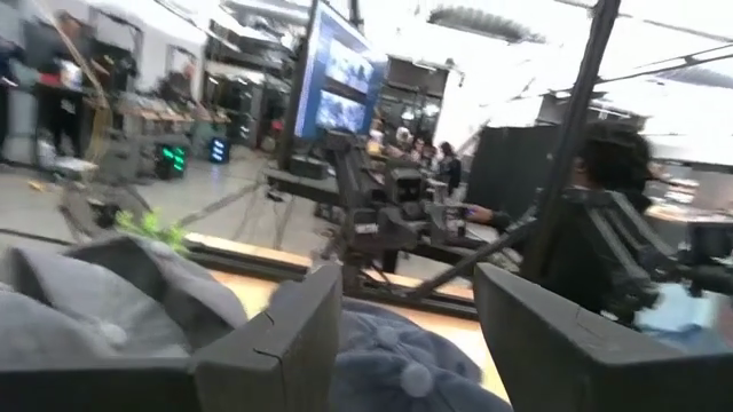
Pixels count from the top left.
| left-right and up-down from the gripper's centerline to the cloth seen at (403,371) | Right by 7 mm / down by 87 mm |
| fingertip plane to the cloth seen at (403,371) | 54 mm |
